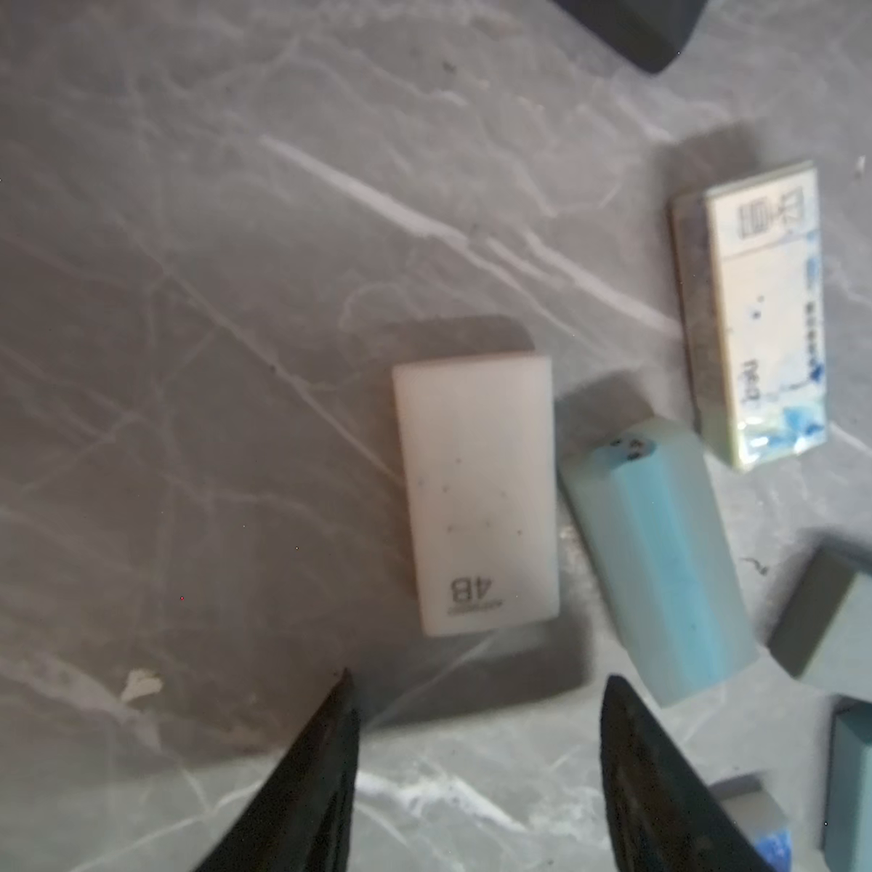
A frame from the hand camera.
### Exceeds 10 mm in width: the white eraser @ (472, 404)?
yes

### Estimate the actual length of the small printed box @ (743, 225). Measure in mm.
approximately 41 mm

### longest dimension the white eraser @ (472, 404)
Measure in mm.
approximately 44 mm

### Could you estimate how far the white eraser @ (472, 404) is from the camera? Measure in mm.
approximately 75 mm

